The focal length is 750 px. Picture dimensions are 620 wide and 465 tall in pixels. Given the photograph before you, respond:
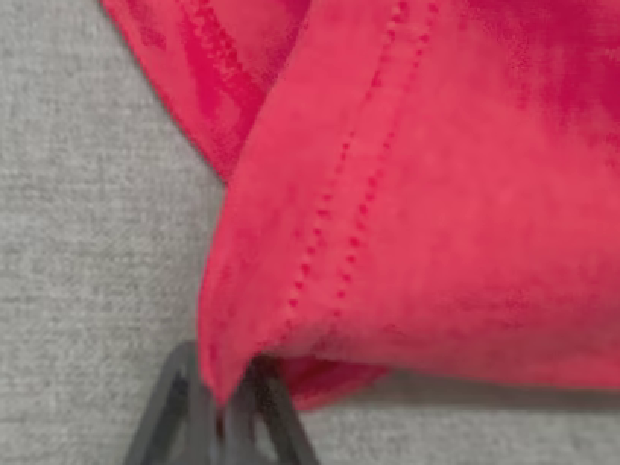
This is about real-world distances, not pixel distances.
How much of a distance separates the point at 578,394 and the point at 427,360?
29 millimetres

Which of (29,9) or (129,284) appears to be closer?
(129,284)

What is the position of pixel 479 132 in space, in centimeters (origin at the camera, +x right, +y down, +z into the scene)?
(2.4, -1.4, 10.8)

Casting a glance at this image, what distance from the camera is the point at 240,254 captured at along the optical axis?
0.326 ft

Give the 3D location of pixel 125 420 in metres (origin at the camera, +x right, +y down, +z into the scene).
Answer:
(-0.024, 0.024, 0.093)

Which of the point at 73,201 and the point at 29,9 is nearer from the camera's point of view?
the point at 73,201

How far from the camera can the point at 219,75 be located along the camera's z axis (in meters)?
0.132

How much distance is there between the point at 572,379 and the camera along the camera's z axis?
0.108 metres

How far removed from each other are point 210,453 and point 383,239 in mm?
37

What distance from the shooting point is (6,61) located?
0.412 feet

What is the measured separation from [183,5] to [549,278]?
8.4 cm

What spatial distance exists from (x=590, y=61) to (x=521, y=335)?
0.039 metres

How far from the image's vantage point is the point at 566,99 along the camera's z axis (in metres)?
0.109

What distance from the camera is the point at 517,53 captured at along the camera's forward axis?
11.1 centimetres

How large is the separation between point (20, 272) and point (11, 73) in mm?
41

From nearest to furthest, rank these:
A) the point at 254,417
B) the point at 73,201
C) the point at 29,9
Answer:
1. the point at 254,417
2. the point at 73,201
3. the point at 29,9

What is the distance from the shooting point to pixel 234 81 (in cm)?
13.2

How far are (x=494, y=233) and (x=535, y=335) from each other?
1.5 centimetres

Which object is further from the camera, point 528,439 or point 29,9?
point 29,9

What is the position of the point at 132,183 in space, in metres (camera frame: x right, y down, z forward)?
(-0.027, -0.008, 0.116)

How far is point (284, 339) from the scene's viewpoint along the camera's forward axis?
0.093 meters

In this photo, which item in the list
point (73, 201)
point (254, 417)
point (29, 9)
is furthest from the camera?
point (29, 9)

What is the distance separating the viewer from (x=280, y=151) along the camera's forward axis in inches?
4.13
